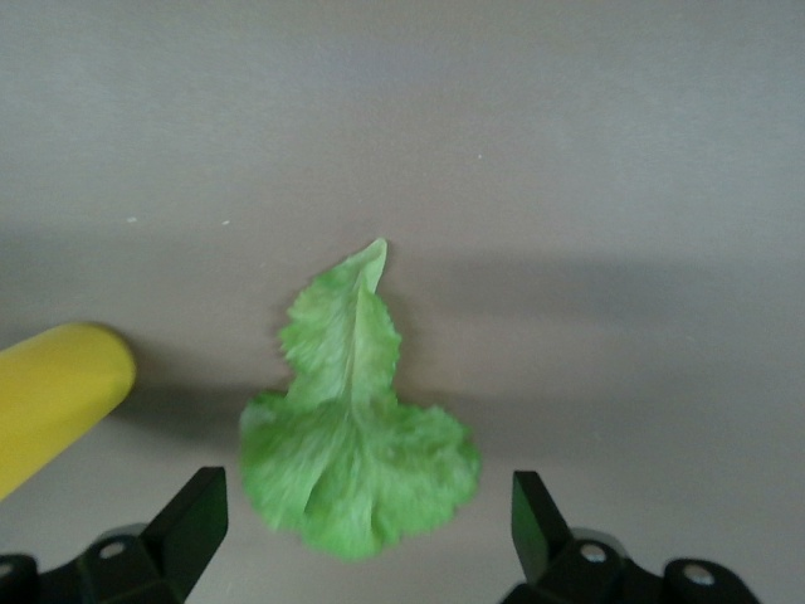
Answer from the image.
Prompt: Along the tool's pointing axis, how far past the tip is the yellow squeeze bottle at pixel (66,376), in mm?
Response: Approx. 35 mm.

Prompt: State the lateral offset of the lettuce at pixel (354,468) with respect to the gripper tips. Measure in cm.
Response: 1.5 cm to the left or so.

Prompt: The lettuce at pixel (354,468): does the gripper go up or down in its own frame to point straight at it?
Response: It's down in the gripper's frame.

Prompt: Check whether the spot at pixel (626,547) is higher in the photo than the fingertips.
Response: No.

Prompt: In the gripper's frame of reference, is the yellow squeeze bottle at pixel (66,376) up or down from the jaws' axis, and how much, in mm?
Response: Go 27 mm up.

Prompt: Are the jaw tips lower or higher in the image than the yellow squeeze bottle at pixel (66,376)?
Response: The jaw tips are lower in the image.

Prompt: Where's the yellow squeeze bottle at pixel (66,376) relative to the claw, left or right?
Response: I'm going with left.

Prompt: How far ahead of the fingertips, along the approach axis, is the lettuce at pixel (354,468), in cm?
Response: Approximately 8.5 cm.

